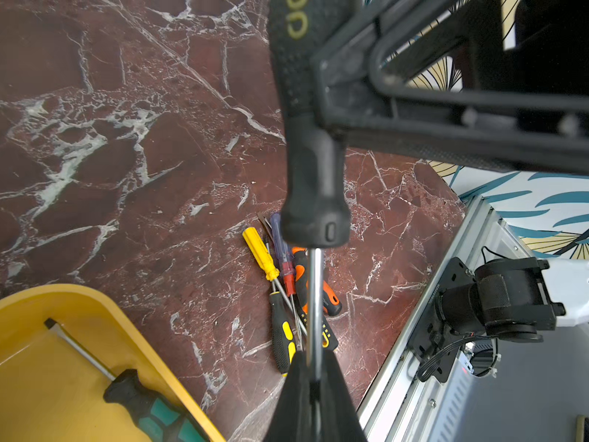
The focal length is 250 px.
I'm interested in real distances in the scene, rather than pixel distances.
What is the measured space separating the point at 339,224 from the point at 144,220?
29.9 centimetres

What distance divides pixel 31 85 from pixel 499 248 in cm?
81.1

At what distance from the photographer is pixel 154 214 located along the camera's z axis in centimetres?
30.7

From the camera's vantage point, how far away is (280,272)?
0.31m

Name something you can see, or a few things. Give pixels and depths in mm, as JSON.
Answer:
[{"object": "green-and-black screwdriver", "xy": [151, 405], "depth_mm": 219}]

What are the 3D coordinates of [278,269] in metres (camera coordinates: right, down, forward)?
(-0.019, 0.056, 0.309)

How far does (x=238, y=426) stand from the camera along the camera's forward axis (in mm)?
254

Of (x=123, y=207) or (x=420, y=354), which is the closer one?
(x=123, y=207)

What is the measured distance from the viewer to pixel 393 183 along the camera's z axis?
47.4 centimetres

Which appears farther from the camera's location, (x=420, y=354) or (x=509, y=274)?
(x=420, y=354)

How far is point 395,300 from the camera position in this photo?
0.37 meters

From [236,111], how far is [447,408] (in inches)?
20.39

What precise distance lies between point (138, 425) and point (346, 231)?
256 mm

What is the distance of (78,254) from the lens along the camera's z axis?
0.880 ft

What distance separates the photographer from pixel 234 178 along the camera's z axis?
1.185ft

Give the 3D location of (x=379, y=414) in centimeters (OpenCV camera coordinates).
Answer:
(10.7, 22.6, 30.1)

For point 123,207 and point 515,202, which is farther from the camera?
point 515,202

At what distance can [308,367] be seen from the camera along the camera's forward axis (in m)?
0.08
